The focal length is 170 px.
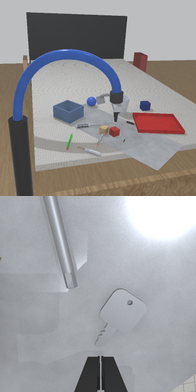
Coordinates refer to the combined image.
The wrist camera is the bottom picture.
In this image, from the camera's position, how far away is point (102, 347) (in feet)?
0.425

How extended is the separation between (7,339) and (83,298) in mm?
69

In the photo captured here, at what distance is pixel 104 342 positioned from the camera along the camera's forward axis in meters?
0.126

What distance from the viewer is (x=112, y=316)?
0.119 metres

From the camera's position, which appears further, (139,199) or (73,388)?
(73,388)

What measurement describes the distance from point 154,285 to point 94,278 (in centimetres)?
4.3

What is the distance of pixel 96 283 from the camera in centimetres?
11.6

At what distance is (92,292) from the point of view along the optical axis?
11.8 centimetres

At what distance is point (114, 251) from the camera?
0.111 metres

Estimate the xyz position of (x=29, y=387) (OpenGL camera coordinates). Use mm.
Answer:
(-58, -79, -140)

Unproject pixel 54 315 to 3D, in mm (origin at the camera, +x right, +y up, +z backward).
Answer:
(-32, -16, -123)

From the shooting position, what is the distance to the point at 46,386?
0.140m

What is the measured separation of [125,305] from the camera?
11.7 cm

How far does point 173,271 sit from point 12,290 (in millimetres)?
114

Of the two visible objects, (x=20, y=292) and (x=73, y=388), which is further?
(x=73, y=388)
